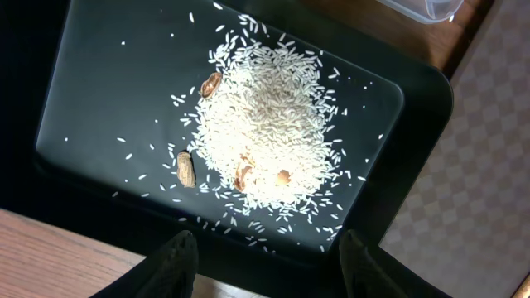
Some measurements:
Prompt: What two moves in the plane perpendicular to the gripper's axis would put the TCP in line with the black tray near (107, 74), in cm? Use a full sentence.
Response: The in-plane displacement from the gripper axis to the black tray near (107, 74) amounts to 11.5 centimeters to the left and 3.6 centimeters up.

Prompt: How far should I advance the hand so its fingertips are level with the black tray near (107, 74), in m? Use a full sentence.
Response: For the fingertips to be even with the black tray near (107, 74), the arm must advance 0.125 meters.

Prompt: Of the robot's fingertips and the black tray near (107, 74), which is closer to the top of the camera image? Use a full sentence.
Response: The black tray near (107, 74) is closer to the top edge than the robot's fingertips.

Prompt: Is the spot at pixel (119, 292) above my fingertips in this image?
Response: No.

